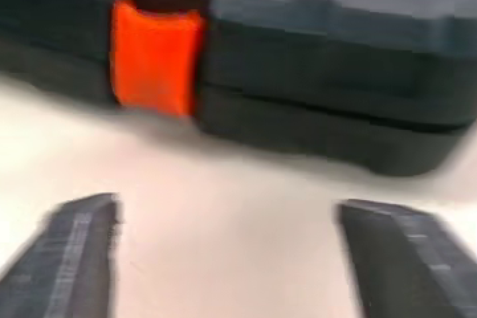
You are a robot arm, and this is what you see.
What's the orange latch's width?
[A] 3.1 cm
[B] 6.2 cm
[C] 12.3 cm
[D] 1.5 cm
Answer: A
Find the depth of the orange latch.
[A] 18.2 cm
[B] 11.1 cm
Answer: A
